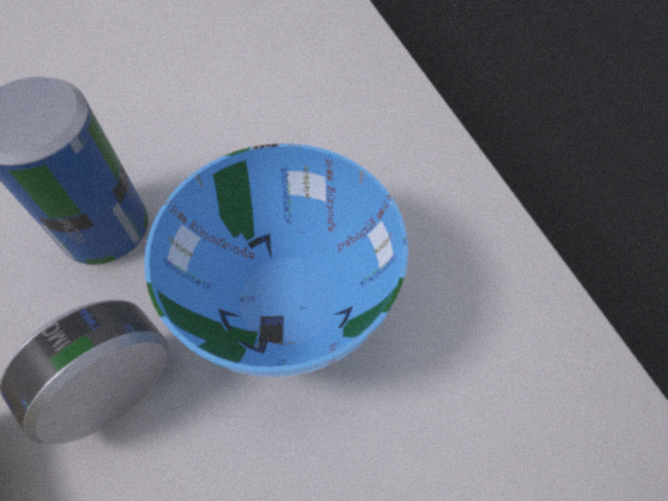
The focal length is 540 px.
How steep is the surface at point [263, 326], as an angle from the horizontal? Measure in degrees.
~0°
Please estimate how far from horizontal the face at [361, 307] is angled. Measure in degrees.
~55°
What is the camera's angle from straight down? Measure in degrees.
~30°
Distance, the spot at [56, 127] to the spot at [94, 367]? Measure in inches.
~5 inches
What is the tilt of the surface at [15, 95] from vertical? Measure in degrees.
~90°
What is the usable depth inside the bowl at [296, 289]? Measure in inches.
~3 inches
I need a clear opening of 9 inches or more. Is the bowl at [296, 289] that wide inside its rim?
nope
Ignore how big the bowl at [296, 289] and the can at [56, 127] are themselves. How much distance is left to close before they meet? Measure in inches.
~2 inches
